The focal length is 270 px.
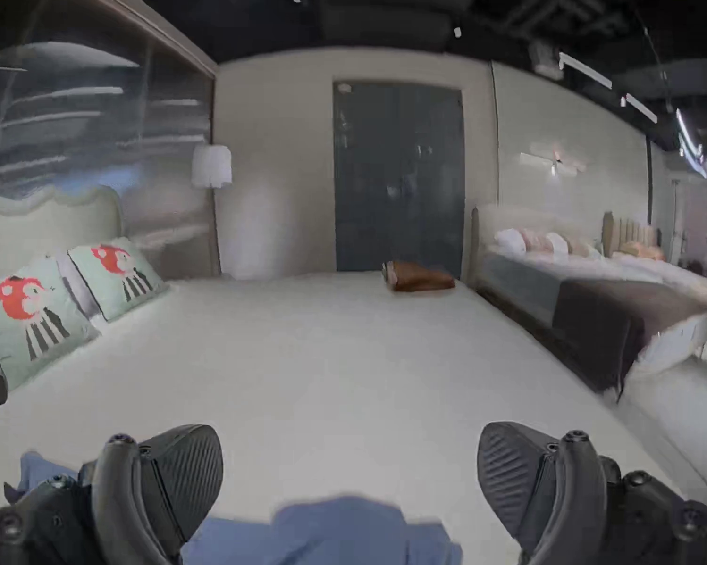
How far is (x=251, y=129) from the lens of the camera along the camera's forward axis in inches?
100.61

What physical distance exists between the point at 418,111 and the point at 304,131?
1.26 metres

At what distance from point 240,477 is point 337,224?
9.022 feet

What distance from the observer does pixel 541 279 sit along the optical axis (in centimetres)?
167.6

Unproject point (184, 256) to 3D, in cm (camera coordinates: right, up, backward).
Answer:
(-156.6, 26.4, -217.5)

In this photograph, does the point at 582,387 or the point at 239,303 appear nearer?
the point at 582,387

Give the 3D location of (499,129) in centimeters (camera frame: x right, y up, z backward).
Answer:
(171.6, 184.6, -256.6)

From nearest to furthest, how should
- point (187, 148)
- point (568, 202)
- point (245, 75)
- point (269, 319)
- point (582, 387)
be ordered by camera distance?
point (582, 387)
point (269, 319)
point (187, 148)
point (245, 75)
point (568, 202)

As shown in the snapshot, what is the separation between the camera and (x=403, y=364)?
0.57 metres

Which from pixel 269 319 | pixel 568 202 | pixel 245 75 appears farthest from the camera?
pixel 568 202

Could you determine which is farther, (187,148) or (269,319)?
(187,148)

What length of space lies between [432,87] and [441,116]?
37.9cm

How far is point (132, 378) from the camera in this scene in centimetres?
46.5

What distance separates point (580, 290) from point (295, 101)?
3.11m

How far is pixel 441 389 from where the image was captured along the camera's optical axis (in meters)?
0.47

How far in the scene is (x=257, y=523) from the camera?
0.703 feet

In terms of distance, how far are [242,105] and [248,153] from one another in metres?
0.61

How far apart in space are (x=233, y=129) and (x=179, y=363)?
2928mm

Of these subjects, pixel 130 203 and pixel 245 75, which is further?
pixel 245 75

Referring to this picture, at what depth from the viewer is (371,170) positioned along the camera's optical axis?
8.954 ft

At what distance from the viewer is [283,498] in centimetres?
25.6

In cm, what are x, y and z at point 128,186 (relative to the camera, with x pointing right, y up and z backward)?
(-158.7, 71.2, -139.3)

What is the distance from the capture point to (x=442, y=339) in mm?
675
